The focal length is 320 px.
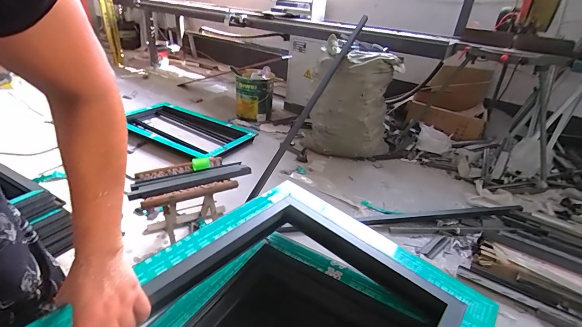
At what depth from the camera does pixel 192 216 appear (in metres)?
1.37

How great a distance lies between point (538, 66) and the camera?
1.61m

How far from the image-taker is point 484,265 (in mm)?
1204

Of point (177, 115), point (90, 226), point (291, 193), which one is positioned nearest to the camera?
point (90, 226)

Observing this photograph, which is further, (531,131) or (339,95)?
(531,131)

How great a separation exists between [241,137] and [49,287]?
154.1 cm

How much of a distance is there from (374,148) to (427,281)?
1.36 m

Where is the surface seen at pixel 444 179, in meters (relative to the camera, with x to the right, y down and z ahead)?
(0.885, 0.089, 1.812)

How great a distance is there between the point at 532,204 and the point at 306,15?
6.522 feet

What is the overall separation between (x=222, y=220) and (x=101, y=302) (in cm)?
24.6

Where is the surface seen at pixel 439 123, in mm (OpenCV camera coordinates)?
(1037, -281, 2204)

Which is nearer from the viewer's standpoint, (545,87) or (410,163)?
(410,163)

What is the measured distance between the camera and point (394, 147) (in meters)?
2.09

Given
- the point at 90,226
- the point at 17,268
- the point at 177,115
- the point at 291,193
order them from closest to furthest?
the point at 90,226, the point at 17,268, the point at 291,193, the point at 177,115

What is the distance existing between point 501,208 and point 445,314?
125.5cm

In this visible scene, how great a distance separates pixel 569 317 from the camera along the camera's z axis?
1028 mm

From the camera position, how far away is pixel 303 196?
0.73 meters

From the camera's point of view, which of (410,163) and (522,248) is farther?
(410,163)

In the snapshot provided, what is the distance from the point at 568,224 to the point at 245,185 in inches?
61.21

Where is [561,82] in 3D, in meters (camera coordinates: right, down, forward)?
(1.786, -0.534, 2.078)

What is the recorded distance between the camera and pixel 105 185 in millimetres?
379

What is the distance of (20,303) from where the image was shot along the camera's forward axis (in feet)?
1.68

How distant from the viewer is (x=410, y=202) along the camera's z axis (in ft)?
5.09
